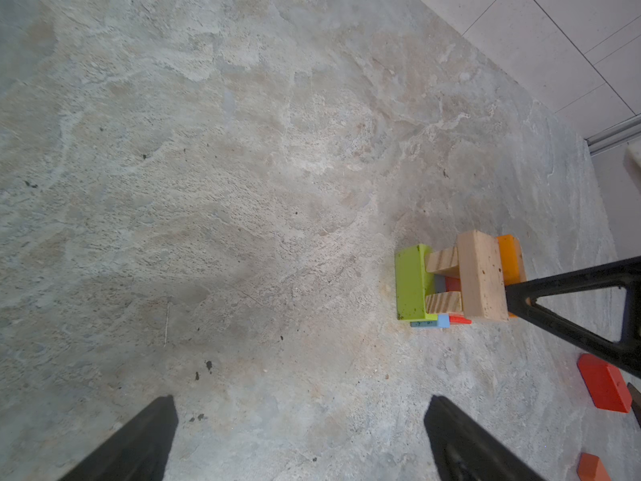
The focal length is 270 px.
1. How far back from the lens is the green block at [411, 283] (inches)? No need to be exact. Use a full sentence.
The green block at [411, 283] is at a depth of 9 inches.
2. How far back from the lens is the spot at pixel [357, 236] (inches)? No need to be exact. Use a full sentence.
The spot at pixel [357, 236] is at a depth of 10 inches.
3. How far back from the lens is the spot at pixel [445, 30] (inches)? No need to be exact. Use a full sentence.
The spot at pixel [445, 30] is at a depth of 18 inches.
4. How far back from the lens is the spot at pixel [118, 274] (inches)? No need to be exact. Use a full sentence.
The spot at pixel [118, 274] is at a depth of 6 inches.
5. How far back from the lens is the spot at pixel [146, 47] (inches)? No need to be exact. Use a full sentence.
The spot at pixel [146, 47] is at a depth of 8 inches.
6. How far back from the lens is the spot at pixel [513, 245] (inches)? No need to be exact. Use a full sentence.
The spot at pixel [513, 245] is at a depth of 9 inches.
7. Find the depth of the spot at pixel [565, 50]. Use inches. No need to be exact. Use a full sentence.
The range from the camera to the spot at pixel [565, 50] is 21 inches.
